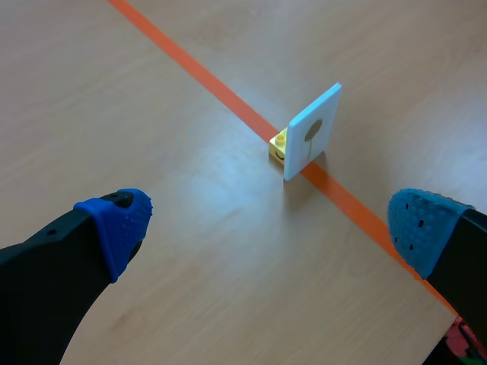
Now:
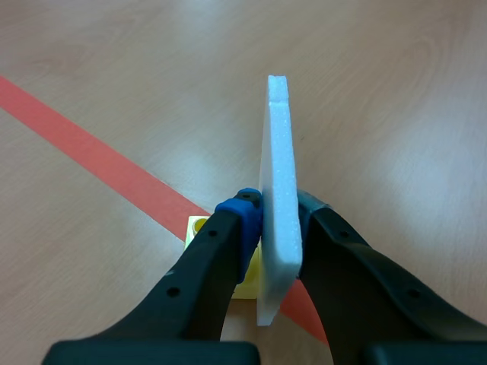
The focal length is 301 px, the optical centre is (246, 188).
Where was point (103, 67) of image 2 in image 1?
[232, 43]
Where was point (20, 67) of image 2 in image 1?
[184, 36]
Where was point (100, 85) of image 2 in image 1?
[230, 55]
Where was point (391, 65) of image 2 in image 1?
[413, 69]
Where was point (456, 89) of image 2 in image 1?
[449, 91]
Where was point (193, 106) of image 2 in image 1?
[284, 77]
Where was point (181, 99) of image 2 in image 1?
[277, 71]
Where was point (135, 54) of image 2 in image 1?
[252, 37]
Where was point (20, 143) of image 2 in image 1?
[189, 84]
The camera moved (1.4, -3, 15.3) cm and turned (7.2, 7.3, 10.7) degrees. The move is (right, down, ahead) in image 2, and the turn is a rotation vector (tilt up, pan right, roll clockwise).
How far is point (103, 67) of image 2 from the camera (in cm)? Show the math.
In image 1: (232, 43)
Lens distortion: small
Without the rotation = (232, 43) rotated by (-7.2, -7.3, -10.7) degrees = (172, 93)
Parallax in x = 172 - 103 = 69 px
Pixels from centre = 172 - 246 = -74 px
Depth = (focal length × move right - pixels from centre × move ahead) / parallax = (301 × 1.4 - (-74) × 15.3) / 69 = (421.4 - (-1132.2)) / 69 = 1553.6 / 69 = 22.5 cm
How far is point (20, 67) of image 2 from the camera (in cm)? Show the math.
In image 1: (184, 36)
Lens distortion: small
Without the rotation = (184, 36) rotated by (-7.2, -7.3, -10.7) degrees = (123, 93)
Parallax in x = 123 - 20 = 103 px
Pixels from centre = 123 - 246 = -123 px
Depth = (focal length × move right - pixels from centre × move ahead) / parallax = (301 × 1.4 - (-123) × 15.3) / 103 = (421.4 - (-1881.9)) / 103 = 2303.3 / 103 = 22.4 cm
